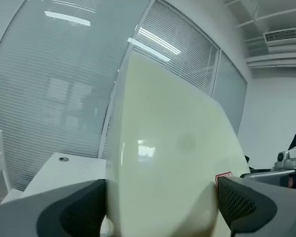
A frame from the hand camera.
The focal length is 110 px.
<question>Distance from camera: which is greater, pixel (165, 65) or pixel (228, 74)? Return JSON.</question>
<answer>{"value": "pixel (228, 74)"}</answer>
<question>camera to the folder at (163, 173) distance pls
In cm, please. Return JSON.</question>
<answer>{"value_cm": 7.6}</answer>
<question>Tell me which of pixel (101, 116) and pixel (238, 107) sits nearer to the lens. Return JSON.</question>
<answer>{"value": "pixel (101, 116)"}</answer>
